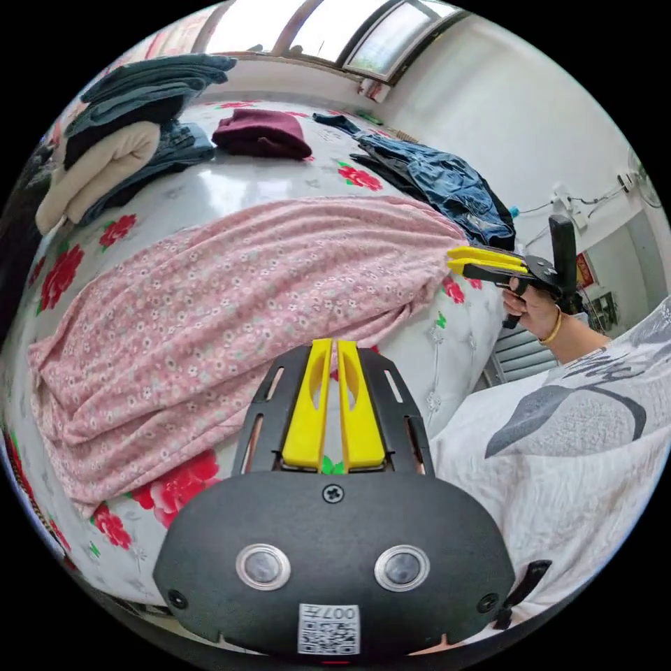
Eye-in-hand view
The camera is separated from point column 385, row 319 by 28.5 centimeters.
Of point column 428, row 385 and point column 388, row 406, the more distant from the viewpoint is point column 428, row 385.
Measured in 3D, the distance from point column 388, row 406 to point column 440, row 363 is 28.6 centimeters.
